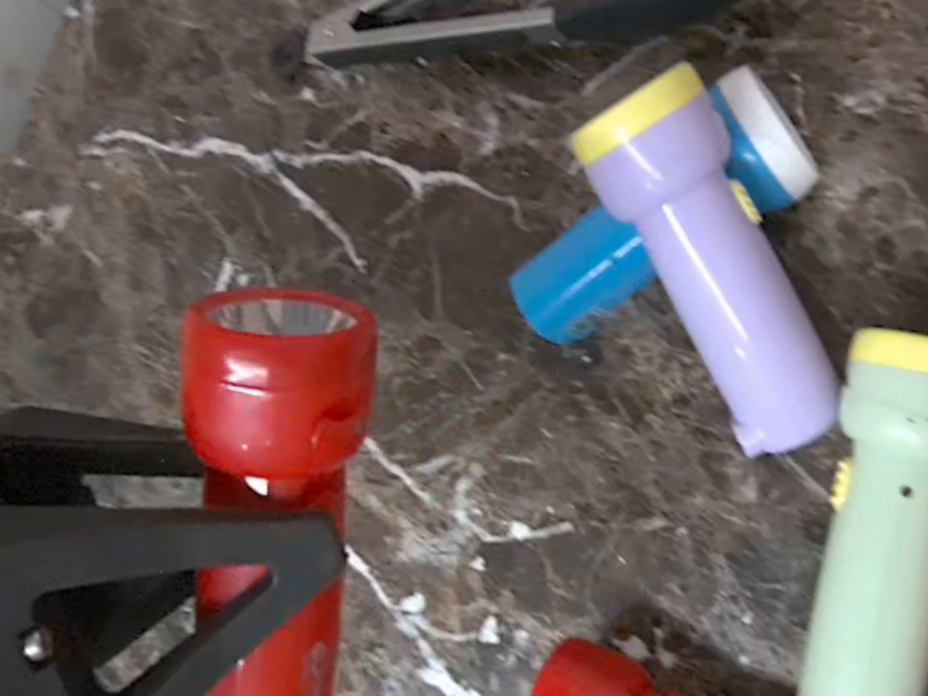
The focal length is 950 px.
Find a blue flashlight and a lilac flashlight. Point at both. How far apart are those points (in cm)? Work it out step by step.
Blue flashlight: at (589, 275), depth ≈ 35.0 cm
Lilac flashlight: at (655, 139), depth ≈ 29.0 cm
Gap across the image ≈ 3.9 cm
Depth gap = 35.0 − 29.0 = 6.0 cm
Distance = √(gap across the image² + depth gap²) = √(3.9² + 6.0²) = 7.2 cm
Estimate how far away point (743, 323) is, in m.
0.304
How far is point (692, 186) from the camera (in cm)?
29.6
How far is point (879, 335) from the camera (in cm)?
29.3
